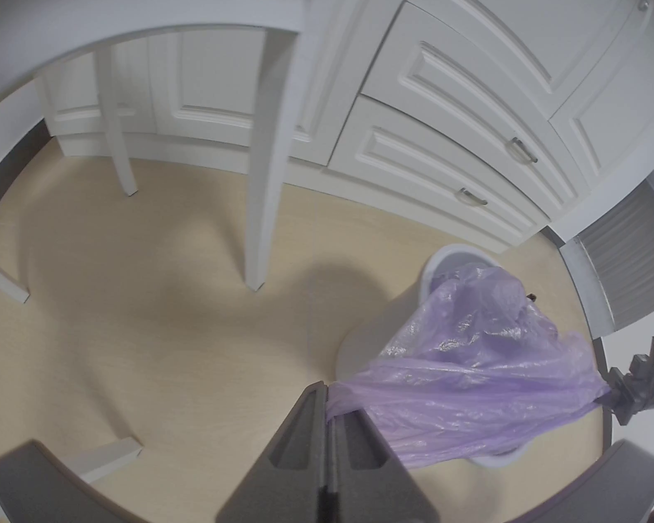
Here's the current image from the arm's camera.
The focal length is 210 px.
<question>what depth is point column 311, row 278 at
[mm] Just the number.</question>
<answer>412</answer>
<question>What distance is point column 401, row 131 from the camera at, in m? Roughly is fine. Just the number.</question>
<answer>0.39</answer>
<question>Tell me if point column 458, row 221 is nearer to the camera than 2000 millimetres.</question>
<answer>yep</answer>
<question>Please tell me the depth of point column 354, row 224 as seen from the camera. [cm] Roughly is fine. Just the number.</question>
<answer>53</answer>
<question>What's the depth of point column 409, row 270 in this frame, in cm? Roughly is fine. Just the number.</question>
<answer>52</answer>
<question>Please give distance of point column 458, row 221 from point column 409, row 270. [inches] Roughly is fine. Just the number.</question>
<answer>11</answer>
